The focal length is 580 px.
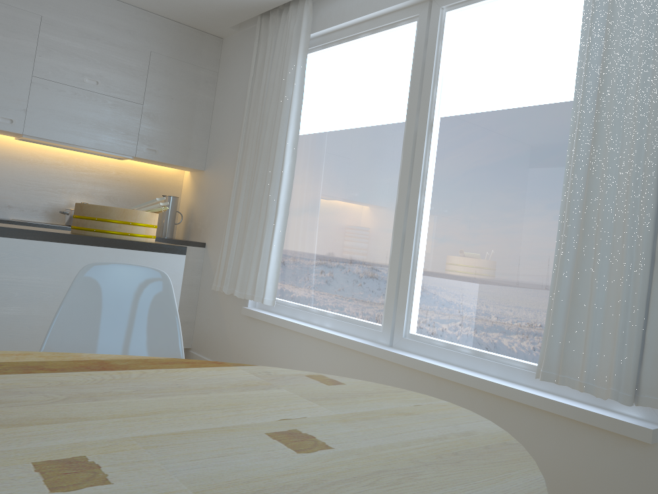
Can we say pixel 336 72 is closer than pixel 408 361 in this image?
No

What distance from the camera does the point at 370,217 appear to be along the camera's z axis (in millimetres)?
3415

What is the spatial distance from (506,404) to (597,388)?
0.49 m

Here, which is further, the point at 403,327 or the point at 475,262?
the point at 403,327

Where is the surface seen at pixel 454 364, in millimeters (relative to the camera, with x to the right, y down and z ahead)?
(599, 558, 2820)

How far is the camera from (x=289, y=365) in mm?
3722

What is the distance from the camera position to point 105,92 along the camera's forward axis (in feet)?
14.3

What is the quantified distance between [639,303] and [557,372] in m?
0.42

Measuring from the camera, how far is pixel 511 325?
2.64m

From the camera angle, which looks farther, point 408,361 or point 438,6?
point 438,6

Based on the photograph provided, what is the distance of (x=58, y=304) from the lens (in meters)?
2.38

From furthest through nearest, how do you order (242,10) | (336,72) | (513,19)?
(242,10), (336,72), (513,19)

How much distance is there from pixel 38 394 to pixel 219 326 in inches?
139

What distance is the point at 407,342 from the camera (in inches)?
121

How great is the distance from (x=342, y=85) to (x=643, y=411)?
252 centimetres

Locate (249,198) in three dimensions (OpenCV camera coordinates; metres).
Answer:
(-0.56, -0.34, 4.13)

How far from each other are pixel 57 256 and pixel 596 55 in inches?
90.9

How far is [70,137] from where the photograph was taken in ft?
13.9

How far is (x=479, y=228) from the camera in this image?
9.24 feet

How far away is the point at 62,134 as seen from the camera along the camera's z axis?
419cm

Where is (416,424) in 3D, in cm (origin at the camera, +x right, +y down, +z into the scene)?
(16, 32, 106)

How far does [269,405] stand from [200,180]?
4110 millimetres

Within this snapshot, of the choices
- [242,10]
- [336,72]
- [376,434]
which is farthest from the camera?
[242,10]
